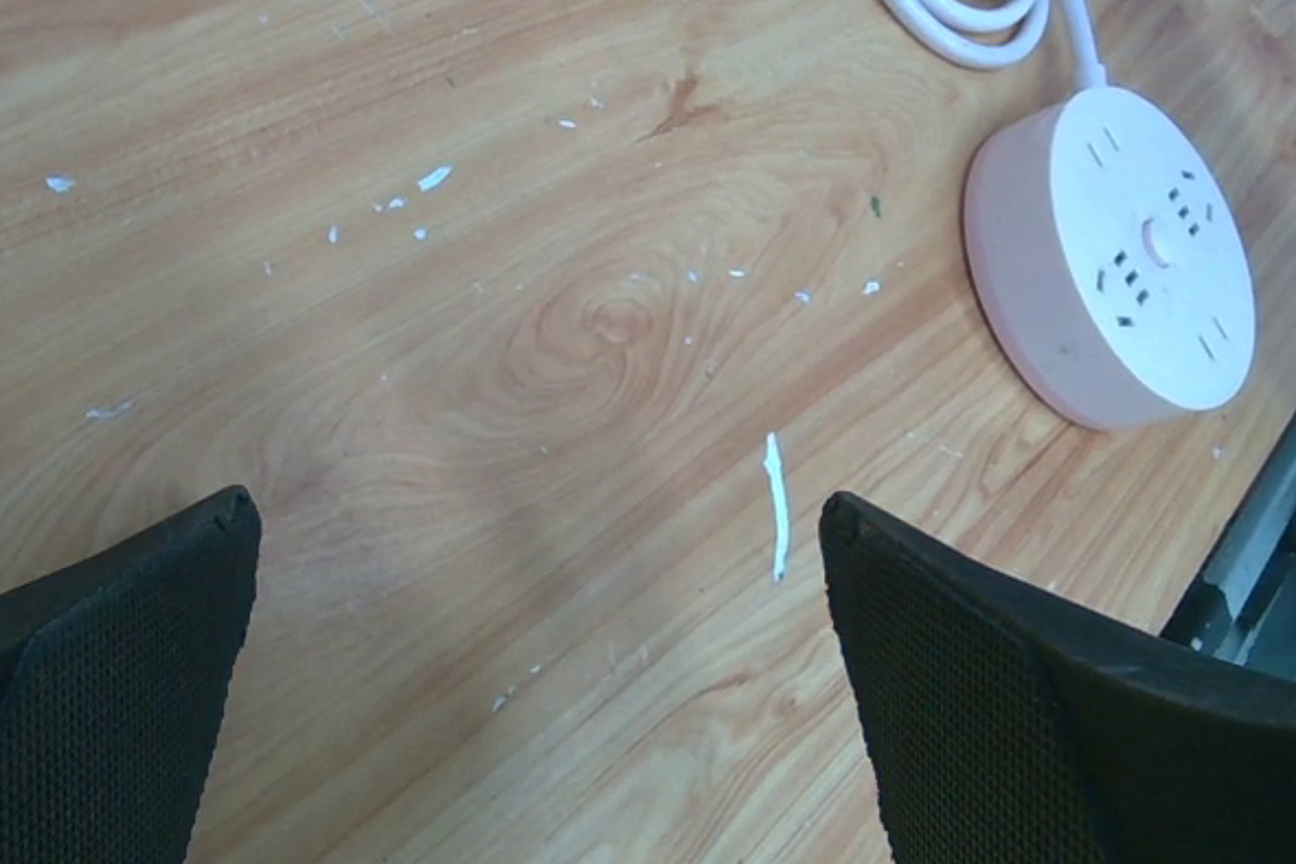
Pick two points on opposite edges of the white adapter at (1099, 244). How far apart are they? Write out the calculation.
Physical size ≈ 9.2 cm
Edge pixels: (1046, 109), (1168, 415)
Size in pixels = sqrt((1168 - 1046)^2 + (415 - 109)^2) = 329 px
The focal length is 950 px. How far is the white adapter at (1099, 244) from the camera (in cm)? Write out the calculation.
Depth = focal length * physical size / size in pixels = 950 * 9.2 / 329 = 26.6 cm
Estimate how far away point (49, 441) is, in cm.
14.9
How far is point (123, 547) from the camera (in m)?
0.12
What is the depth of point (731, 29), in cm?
25.0
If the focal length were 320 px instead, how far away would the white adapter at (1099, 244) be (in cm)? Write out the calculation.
Depth = focal length * physical size / size in pixels = 320 * 9.2 / 329 = 8.9 cm
